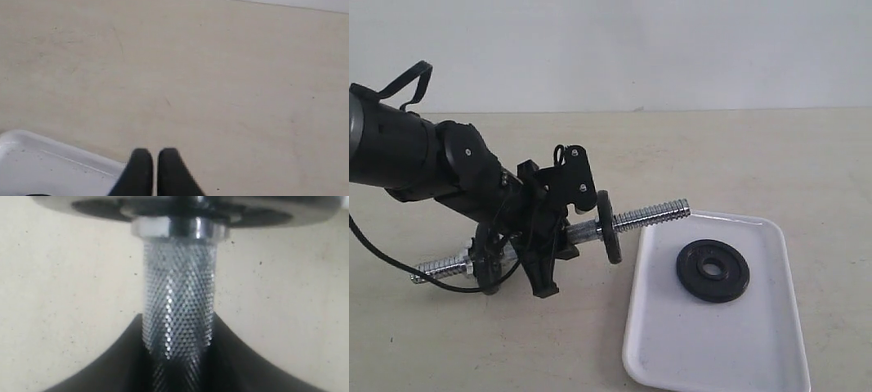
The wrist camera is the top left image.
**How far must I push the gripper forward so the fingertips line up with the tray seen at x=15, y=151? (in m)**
Around 0.284 meters

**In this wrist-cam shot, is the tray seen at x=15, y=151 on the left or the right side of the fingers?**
Left

